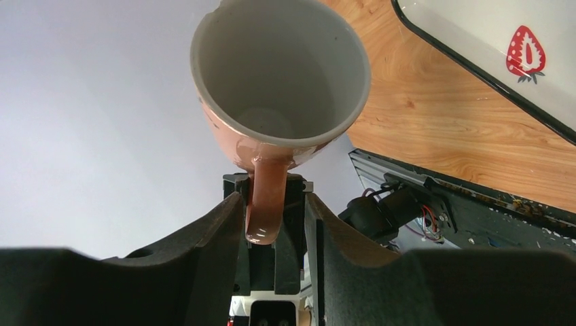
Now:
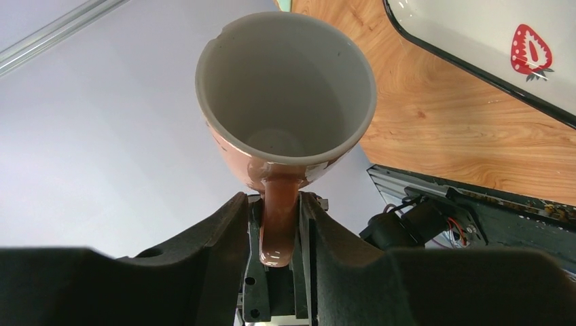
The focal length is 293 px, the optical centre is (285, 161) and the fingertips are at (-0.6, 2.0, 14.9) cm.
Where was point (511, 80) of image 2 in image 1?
[503, 79]
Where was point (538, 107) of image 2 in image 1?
[525, 108]
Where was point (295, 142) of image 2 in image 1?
[285, 123]
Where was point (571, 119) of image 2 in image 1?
[553, 123]
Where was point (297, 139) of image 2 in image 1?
[287, 120]
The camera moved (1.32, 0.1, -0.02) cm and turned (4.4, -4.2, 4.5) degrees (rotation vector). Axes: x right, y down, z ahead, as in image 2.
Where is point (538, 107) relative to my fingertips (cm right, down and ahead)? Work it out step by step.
Same point in image 1: (525, 108)
Lens distortion: small
With the camera's turn undone = (525, 108) rotated by (-4.4, 4.2, -4.5) degrees = (555, 108)
Shift in x = 555 - 538 = 17 px
Pixels from centre = 555 - 285 = 270 px
Depth = (focal length * move right - pixels from centre * move ahead) / shift = (293 * 1.32 - 270 * (-0.02)) / 17 = (386.76 - (-5.4)) / 17 = 392.16 / 17 = 23.1 cm
Right of the camera ~ 20.3 cm
Down from the camera ~ -4.3 cm
From the fingertips = (right, down, depth) - fingertips = (20.3, -4.3, 23.1) - (-0.6, 2.0, 14.9) = (20.9, -6.3, 8.2) cm
Would the fingertips close on that exact spot? no
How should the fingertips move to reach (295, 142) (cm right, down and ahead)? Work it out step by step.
Same point in image 1: (285, 123)
Lens distortion: small
With the camera's turn undone = (285, 123) rotated by (-4.4, 4.2, -4.5) degrees = (304, 145)
Shift in x = 304 - 295 = 9 px, too small to triangulate
Depth by eye ~ 17.8 cm
Right of the camera = (x - centre x) * depth / focal length = (295 - 285) * 17.8 / 293 = 0.6 cm
Down from the camera = (y - centre y) * depth / focal length = (142 - 161) * 17.8 / 293 = -1.2 cm
From the fingertips = (right, down, depth) - fingertips = (0.6, -1.2, 17.8) - (-0.6, 2.0, 14.9) = (1.2, -3.2, 2.9) cm
Would the fingertips close on that exact spot? no
